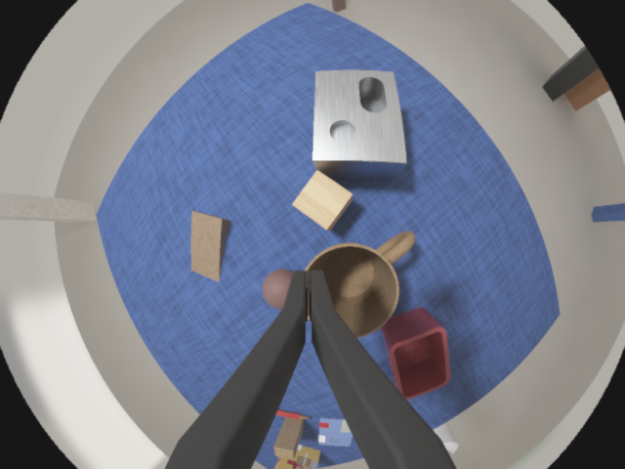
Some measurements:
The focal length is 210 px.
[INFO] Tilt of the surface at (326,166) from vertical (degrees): 0 degrees
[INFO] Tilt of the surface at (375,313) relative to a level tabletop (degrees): 88 degrees
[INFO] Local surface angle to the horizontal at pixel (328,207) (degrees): 0 degrees
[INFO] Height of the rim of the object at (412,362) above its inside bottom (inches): 2 in
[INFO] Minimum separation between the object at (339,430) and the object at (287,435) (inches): 1 in
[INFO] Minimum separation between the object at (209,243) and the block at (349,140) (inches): 5 in
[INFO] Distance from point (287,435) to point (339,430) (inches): 3 in
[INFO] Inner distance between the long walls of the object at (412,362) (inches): 2 in
